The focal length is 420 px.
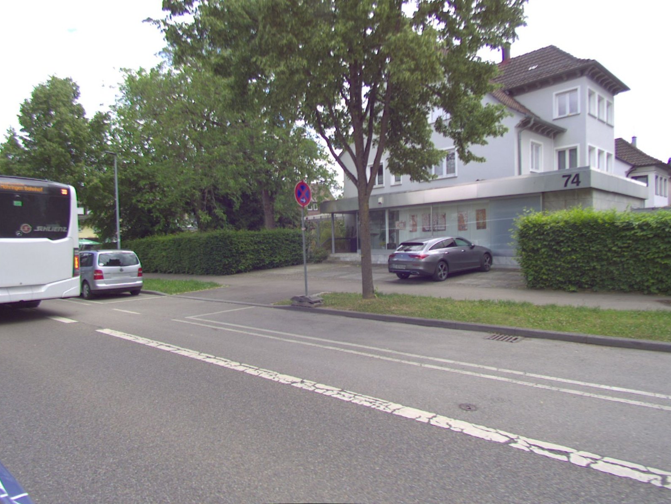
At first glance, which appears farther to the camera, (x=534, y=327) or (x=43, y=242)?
(x=43, y=242)

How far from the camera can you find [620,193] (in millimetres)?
16802

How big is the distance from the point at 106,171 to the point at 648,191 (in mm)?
28279

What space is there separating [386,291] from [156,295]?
791 cm

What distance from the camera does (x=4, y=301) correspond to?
784cm

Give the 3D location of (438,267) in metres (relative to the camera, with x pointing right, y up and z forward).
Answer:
(3.35, -0.49, 13.80)

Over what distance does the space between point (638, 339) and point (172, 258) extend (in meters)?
21.8

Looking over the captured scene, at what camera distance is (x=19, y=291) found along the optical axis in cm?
809

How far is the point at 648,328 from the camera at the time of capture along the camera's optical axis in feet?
21.5

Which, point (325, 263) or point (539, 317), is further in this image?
point (325, 263)

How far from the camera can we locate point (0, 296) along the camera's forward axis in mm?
7824

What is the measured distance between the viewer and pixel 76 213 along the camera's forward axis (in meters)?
8.90

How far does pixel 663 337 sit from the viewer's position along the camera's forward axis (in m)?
6.04

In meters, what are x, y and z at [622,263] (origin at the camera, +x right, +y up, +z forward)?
(6.72, -0.25, 10.11)

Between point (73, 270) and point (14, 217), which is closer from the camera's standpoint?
point (14, 217)

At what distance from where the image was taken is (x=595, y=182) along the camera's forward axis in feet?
46.8

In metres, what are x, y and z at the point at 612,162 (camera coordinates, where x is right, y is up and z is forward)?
(14.80, 4.65, 23.09)

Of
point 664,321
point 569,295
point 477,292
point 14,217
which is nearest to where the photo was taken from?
point 664,321

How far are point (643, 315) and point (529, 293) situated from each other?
11.0ft

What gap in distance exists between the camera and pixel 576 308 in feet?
26.2

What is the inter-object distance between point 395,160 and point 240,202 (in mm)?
22100

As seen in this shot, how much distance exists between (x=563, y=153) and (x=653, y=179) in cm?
1373

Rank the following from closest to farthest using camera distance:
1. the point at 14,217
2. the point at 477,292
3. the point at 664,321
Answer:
1. the point at 664,321
2. the point at 14,217
3. the point at 477,292
